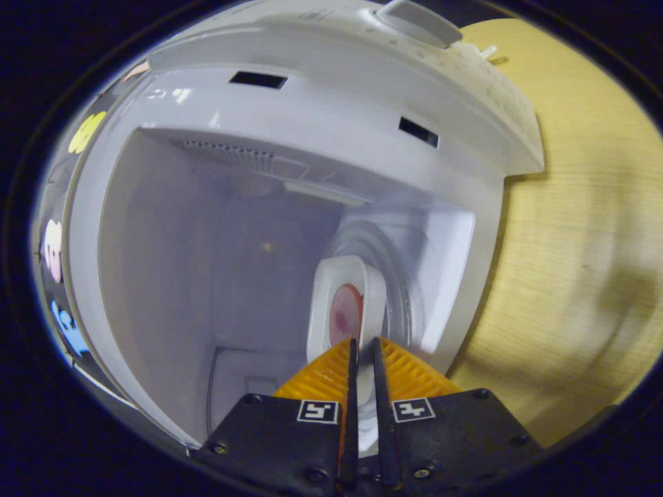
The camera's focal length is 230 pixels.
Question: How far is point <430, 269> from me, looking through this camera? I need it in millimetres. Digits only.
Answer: 125

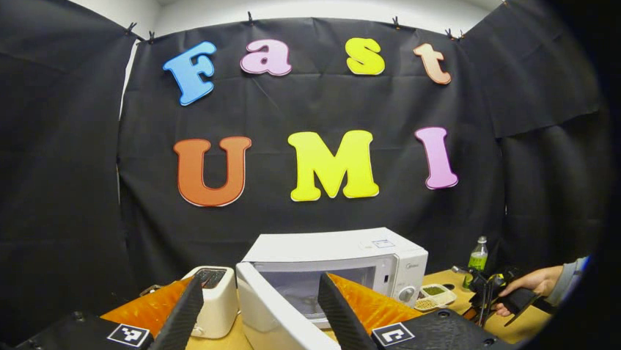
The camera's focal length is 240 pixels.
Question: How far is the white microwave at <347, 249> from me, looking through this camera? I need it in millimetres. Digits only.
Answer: 509

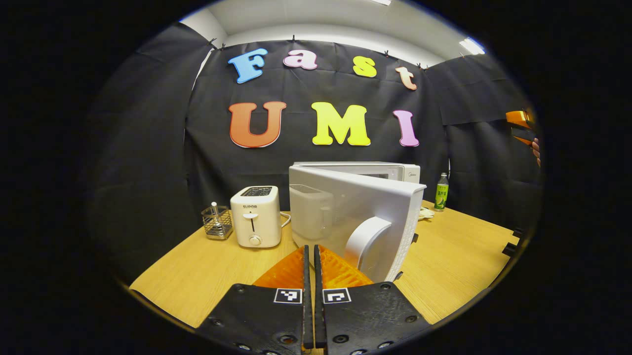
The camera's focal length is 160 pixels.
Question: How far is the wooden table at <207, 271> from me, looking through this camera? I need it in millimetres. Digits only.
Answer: 230

